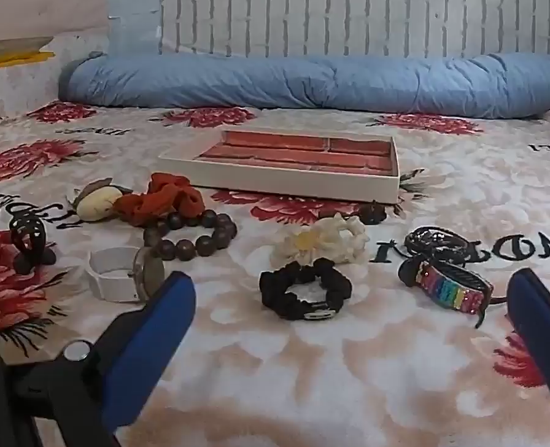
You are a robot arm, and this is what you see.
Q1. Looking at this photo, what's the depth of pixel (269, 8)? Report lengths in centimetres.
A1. It's roughly 133.6 cm from the lens.

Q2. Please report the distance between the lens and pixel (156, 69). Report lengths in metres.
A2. Its depth is about 1.131 m.

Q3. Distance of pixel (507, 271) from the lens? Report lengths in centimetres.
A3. It's about 28.8 cm away.

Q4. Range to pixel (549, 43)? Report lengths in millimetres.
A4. Somewhere near 1139 mm.

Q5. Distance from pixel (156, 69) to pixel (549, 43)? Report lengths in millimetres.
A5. Somewhere around 1562 mm.

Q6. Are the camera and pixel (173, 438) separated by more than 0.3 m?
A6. No.

